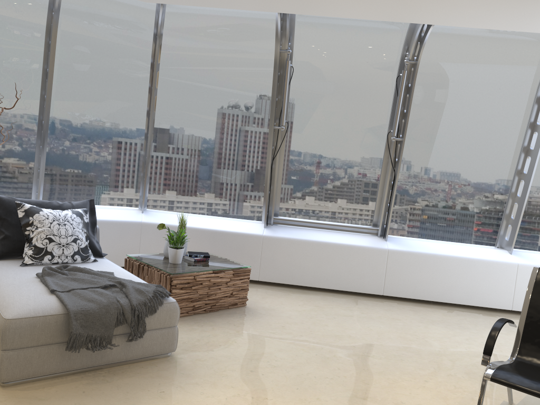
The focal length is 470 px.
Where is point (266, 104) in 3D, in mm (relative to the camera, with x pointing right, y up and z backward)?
(-42, 1209, -5781)

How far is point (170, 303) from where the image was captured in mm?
3375

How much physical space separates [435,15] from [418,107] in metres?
1.68

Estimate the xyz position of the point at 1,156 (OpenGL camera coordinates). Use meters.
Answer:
(-3.12, 0.53, -5.43)

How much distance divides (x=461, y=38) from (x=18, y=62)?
192 inches

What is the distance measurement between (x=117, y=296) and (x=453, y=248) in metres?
4.24

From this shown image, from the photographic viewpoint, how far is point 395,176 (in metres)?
5.65

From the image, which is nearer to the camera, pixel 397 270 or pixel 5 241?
pixel 5 241

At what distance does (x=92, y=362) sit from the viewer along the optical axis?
3.04 metres

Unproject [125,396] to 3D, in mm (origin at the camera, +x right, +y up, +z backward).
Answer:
(-862, -1157, -2785)

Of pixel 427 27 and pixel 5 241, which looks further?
pixel 427 27

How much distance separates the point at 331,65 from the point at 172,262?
2936 mm

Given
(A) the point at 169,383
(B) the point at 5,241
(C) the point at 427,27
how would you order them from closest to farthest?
(A) the point at 169,383
(B) the point at 5,241
(C) the point at 427,27

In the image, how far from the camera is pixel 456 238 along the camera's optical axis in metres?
6.12

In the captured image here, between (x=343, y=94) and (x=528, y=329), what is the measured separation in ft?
11.4

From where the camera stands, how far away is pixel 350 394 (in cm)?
312

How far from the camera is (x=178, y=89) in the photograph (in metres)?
5.82

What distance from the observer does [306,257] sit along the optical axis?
18.9 feet

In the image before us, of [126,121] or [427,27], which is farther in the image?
[126,121]

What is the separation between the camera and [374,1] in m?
3.87

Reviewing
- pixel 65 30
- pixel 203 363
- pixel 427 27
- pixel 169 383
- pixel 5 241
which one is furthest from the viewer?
pixel 65 30

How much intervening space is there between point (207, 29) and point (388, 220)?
3168 millimetres

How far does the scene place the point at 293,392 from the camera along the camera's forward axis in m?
3.06
